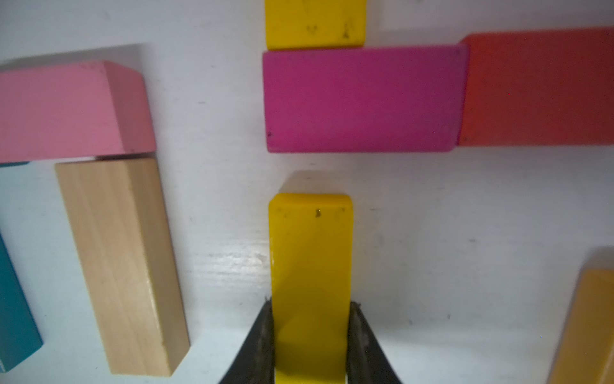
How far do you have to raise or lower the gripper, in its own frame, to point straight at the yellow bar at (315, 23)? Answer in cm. 10.1 cm up
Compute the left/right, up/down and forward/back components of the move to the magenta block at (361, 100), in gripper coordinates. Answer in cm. 1.2 cm right, 8.1 cm up, 1.0 cm forward
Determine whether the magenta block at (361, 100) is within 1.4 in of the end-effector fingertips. no
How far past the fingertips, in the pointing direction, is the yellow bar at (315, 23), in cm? approximately 1.6 cm
